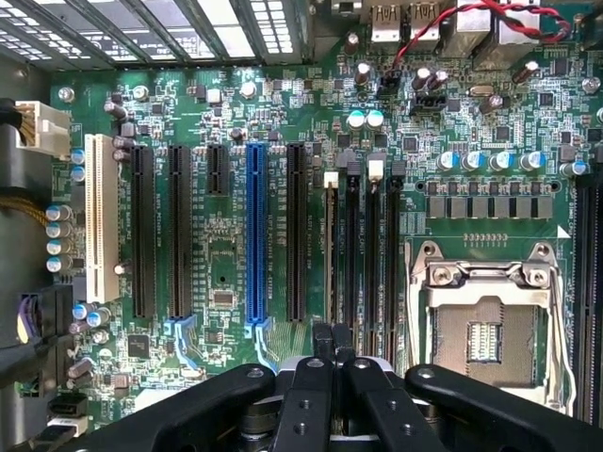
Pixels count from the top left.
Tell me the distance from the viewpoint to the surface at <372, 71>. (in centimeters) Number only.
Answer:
18.8
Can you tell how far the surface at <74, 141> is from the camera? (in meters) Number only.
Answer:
0.199
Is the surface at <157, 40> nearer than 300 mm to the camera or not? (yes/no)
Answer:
yes
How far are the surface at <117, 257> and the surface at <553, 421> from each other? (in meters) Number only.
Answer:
0.194
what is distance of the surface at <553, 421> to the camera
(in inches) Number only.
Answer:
3.1
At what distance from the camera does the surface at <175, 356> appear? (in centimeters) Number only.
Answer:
20.0
